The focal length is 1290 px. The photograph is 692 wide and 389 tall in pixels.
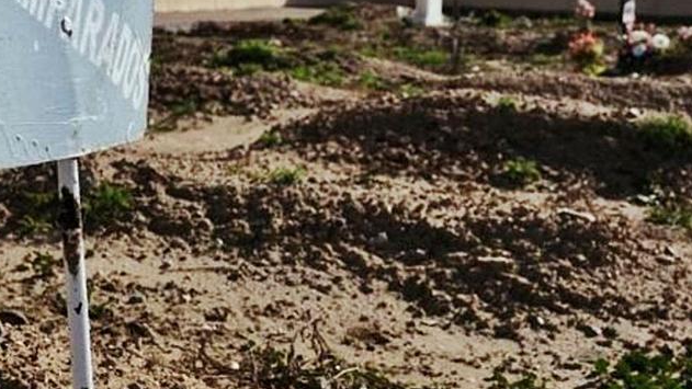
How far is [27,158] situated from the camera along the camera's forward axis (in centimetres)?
227

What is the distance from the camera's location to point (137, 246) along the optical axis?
5.23 meters

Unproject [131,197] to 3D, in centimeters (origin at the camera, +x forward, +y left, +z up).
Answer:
(561, 91, -1)

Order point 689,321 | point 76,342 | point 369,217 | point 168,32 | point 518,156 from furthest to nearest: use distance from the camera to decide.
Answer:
point 168,32 → point 518,156 → point 369,217 → point 689,321 → point 76,342

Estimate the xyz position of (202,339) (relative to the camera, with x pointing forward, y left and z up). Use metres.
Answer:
(4.16, 0.45, -0.46)

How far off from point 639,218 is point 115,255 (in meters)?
2.45

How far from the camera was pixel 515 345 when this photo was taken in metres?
4.32

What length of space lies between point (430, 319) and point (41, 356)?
5.20 ft

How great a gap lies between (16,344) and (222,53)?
853 centimetres

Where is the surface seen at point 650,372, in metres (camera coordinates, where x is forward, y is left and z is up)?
(3.92, -0.93, -0.55)

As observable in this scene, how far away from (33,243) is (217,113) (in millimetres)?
3423

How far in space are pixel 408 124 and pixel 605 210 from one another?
1.45 meters

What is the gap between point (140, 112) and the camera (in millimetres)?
2618

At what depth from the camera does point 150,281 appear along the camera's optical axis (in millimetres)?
4805

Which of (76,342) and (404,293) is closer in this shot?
(76,342)

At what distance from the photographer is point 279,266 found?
16.3 ft

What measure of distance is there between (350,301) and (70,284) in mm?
2306

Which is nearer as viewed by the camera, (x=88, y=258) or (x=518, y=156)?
(x=88, y=258)

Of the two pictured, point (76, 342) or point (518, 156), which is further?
point (518, 156)

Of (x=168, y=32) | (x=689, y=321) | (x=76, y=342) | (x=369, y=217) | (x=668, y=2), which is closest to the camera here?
(x=76, y=342)

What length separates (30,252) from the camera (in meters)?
5.14

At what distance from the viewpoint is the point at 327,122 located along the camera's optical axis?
736 cm

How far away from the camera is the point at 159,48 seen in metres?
12.4
